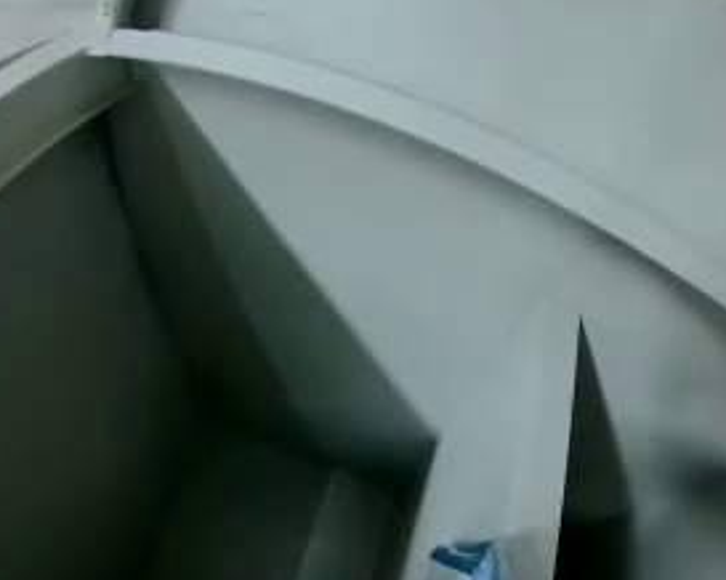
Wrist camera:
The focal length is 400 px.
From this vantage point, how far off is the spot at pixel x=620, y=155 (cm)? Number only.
12.7
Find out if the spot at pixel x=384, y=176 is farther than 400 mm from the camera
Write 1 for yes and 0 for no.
0
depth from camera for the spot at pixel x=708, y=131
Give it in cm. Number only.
11.3
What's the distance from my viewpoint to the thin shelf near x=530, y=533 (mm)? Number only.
96
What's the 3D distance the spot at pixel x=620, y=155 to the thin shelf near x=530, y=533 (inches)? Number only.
5.2
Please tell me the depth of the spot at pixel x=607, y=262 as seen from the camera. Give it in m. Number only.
0.150
